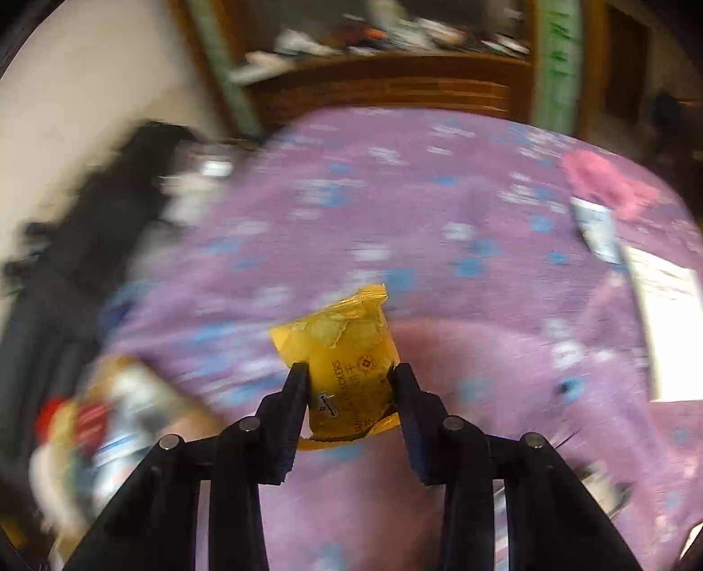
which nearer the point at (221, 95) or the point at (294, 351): The point at (294, 351)
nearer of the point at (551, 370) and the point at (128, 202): The point at (551, 370)
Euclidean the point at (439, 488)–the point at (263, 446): 13.8 cm
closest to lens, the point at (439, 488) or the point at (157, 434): The point at (439, 488)
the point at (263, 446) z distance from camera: 7.1 cm
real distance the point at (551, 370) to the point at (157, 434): 32.1 cm
